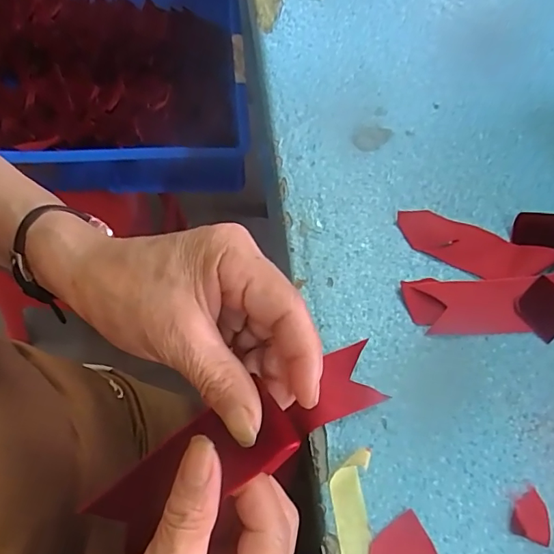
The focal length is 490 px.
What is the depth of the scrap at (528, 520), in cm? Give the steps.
Opposite edges: (531, 486), (539, 545)
Real size ≈ 3.3 cm
Apparent size = √((539 - 531)² + (545 - 486)²) = 60 px
Depth = focal length × real size / apparent size = 490 × 3.3 / 60 = 26.9 cm
